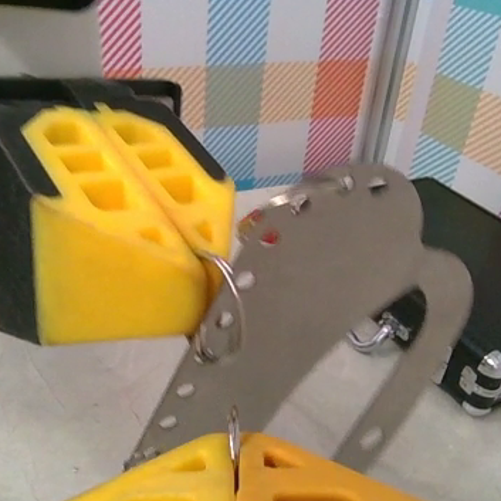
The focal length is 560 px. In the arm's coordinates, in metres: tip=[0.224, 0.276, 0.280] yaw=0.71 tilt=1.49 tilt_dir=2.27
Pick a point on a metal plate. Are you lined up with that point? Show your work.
Metal plate: at (334, 249)
Where the gripper would land if lowered straight down: below the image
Gap right in the image ≈ 0.018 m
Gap up in the image ≈ 0.037 m
Image right, in the arm's axes = (cos(yaw), sin(yaw)) = (cos(0.71), sin(0.71)) = (0.758, 0.652)
Image up, in the arm's axes = (-sin(yaw), cos(yaw)) = (-0.652, 0.758)
Move = gap right × image right + gap up × image up = 0.018 × (0.758, 0.652) + 0.037 × (-0.652, 0.758) = (-0.010, 0.040) m
Goal = tip + move = (0.224, 0.276) + (-0.010, 0.040) = (0.214, 0.316) m
Distance to move = √((-0.010)² + 0.040²) = 0.041 m
Lined up (within 0.02 m)? 0.041 ≥ 0.02, so no
